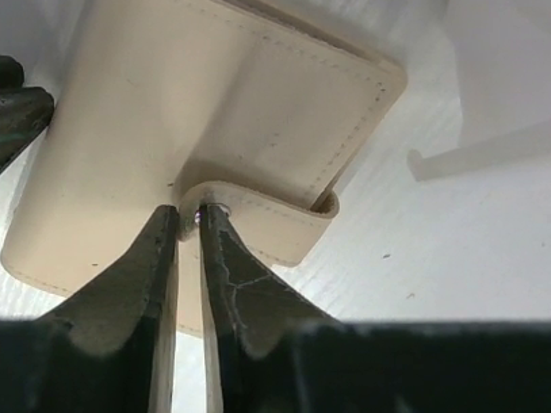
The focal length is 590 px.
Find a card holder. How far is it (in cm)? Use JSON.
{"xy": [222, 107], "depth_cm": 13.8}
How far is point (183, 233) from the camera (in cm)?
15.5
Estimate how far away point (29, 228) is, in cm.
16.2
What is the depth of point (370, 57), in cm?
14.5
